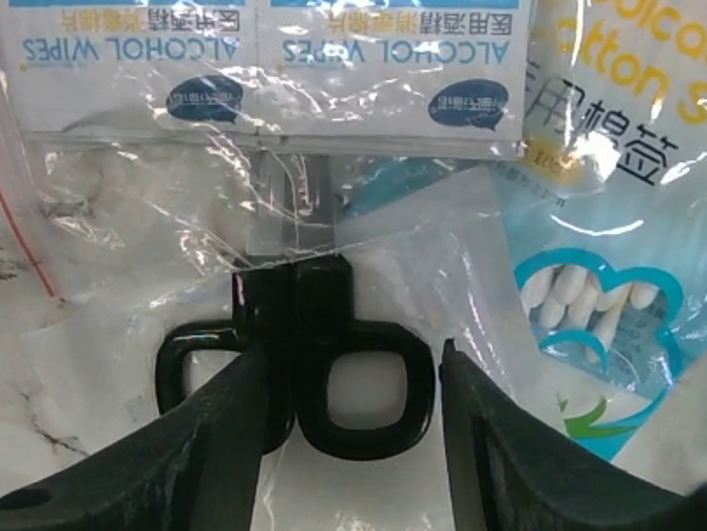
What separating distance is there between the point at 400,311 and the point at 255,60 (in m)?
0.059

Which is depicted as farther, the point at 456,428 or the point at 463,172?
the point at 463,172

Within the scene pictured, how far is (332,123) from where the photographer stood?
13.1cm

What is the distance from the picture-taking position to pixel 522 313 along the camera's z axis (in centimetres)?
15.1

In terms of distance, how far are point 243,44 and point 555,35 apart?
2.41 inches

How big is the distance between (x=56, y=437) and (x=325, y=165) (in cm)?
9.6

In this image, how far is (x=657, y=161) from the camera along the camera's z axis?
0.141 meters

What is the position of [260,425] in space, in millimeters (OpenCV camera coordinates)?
(-19, 33, 140)

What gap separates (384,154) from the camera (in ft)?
0.442

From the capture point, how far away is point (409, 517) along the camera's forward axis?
0.187m

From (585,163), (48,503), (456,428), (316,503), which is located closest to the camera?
(48,503)

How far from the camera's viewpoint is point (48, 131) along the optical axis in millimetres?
136

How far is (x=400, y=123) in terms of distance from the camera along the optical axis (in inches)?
5.12

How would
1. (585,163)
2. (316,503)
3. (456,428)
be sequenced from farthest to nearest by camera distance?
(316,503), (585,163), (456,428)

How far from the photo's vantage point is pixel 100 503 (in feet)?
0.237

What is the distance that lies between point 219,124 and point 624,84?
81 mm

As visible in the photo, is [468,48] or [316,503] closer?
[468,48]

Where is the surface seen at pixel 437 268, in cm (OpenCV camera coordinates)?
(1.8, 0.1, 14.6)

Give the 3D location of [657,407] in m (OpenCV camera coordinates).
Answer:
(0.077, 0.036, 0.170)

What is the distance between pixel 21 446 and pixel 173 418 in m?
0.085

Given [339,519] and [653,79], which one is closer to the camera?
[653,79]

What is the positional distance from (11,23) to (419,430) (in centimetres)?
11.8

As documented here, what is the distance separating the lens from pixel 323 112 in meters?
0.130
